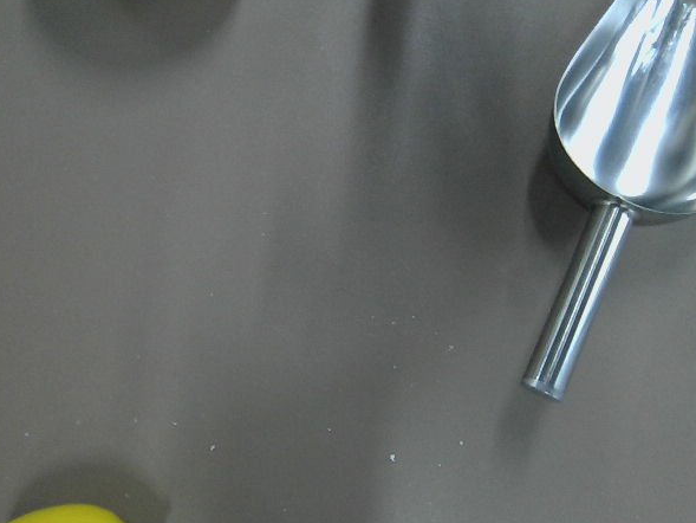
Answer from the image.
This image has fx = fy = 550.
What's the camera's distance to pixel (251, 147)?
Along the camera's viewing axis, pixel (251, 147) is 31.5 centimetres out.
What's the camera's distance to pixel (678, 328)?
Along the camera's viewing axis, pixel (678, 328) is 28.5 centimetres out.
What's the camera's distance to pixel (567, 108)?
Along the camera's viewing axis, pixel (567, 108) is 26.8 centimetres out.
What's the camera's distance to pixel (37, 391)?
Along the camera's viewing axis, pixel (37, 391) is 30.8 centimetres out.
